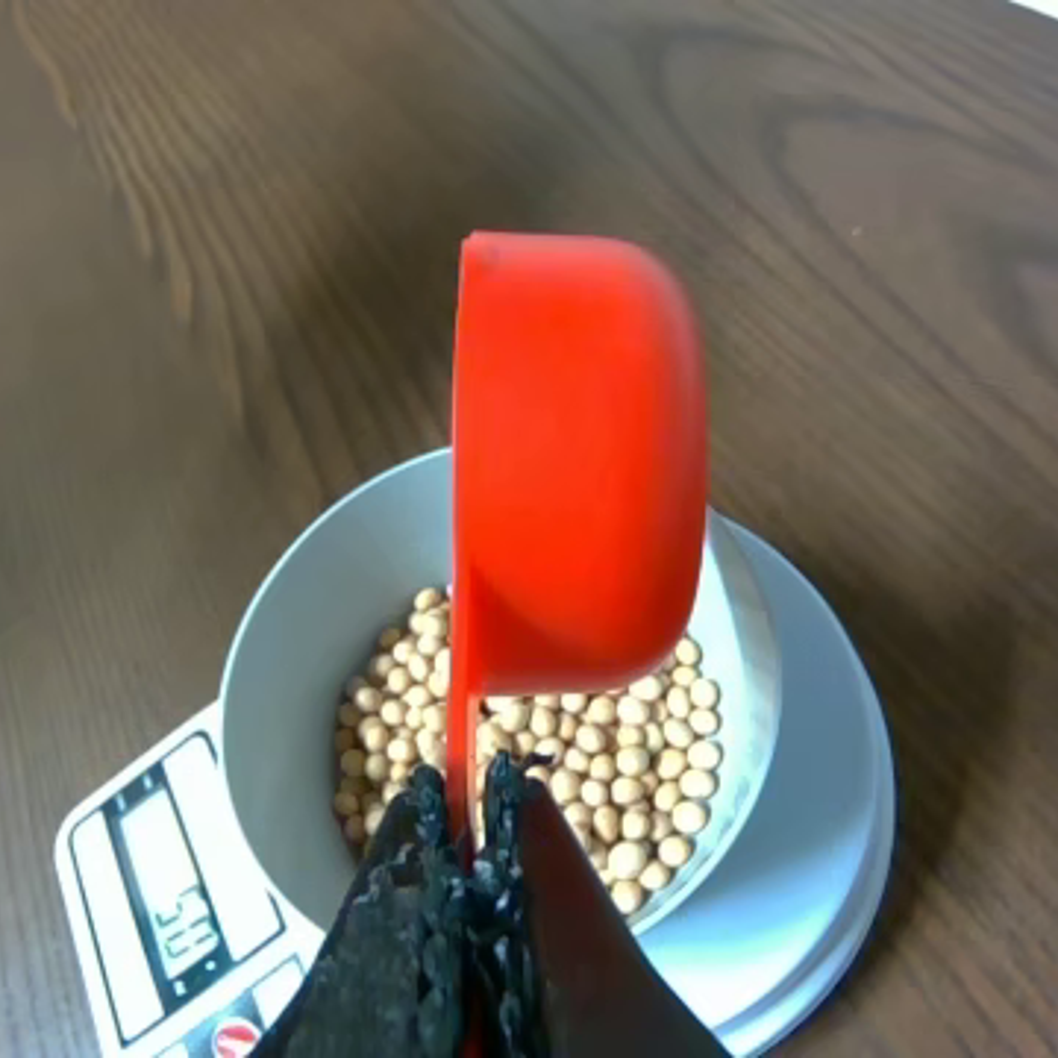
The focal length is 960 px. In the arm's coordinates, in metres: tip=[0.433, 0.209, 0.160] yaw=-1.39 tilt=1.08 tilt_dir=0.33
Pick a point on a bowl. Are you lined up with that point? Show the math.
Bowl: at (371, 553)
Going straight down, the gripper lands: below the image
Offset right in the image ≈ -0.044 m
Offset up in the image ≈ 0.108 m
Image right, in the arm's axes = (cos(yaw), sin(yaw)) = (cos(-1.39), sin(-1.39)) = (0.180, -0.984)
Image up, in the arm's axes = (-sin(yaw), cos(yaw)) = (0.984, 0.180)
Move = offset right × image right + offset up × image up = -0.044 × (0.180, -0.984) + 0.108 × (0.984, 0.180) = (0.098, 0.063) m
New position = tip + move = (0.433, 0.209) + (0.098, 0.063) = (0.531, 0.272) m
Distance to move = √(0.098² + 0.063²) = 0.117 m
Lined up (within 0.02 m)? 0.117 ≥ 0.02, so no
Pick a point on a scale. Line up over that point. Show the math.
Scale: at (195, 944)
Going straight down, the gripper lands: below the image
Offset right in the image ≈ -0.110 m
Offset up in the image ≈ 0.031 m
Image right, in the arm's axes = (cos(yaw), sin(yaw)) = (cos(-1.39), sin(-1.39)) = (0.180, -0.984)
Image up, in the arm's axes = (-sin(yaw), cos(yaw)) = (0.984, 0.180)
Move = offset right × image right + offset up × image up = -0.110 × (0.180, -0.984) + 0.031 × (0.984, 0.180) = (0.011, 0.114) m
New position = tip + move = (0.433, 0.209) + (0.011, 0.114) = (0.444, 0.323) m
Distance to move = √(0.011² + 0.114²) = 0.115 m
Lined up before the move (within 0.02 m)? 0.115 ≥ 0.02, so no
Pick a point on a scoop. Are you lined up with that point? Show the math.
Scoop: at (580, 398)
Going straight down, the gripper lands: below the image
Offset right in the image ≈ 0.020 m
Offset up in the image ≈ 0.042 m
Image right, in the arm's axes = (cos(yaw), sin(yaw)) = (cos(-1.39), sin(-1.39)) = (0.180, -0.984)
Image up, in the arm's axes = (-sin(yaw), cos(yaw)) = (0.984, 0.180)
Move = offset right × image right + offset up × image up = 0.020 × (0.180, -0.984) + 0.042 × (0.984, 0.180) = (0.045, -0.012) m
New position = tip + move = (0.433, 0.209) + (0.045, -0.012) = (0.478, 0.197) m
Distance to move = √(0.045² + (-0.012)²) = 0.047 m
Lined up (within 0.02 m)? 0.047 ≥ 0.02, so no
